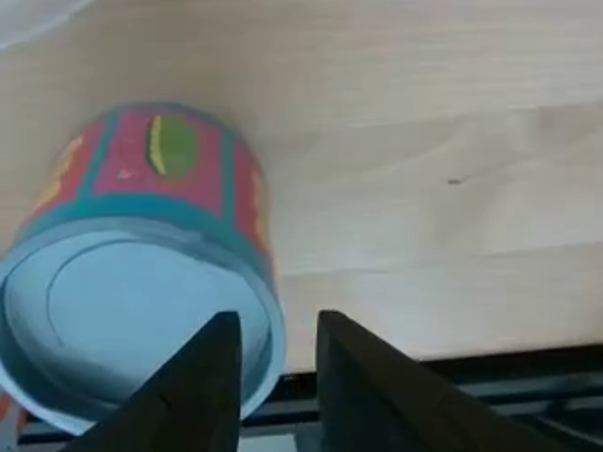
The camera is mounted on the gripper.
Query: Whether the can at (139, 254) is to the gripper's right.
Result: No
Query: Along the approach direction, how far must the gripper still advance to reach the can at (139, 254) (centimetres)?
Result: About 1.6 centimetres
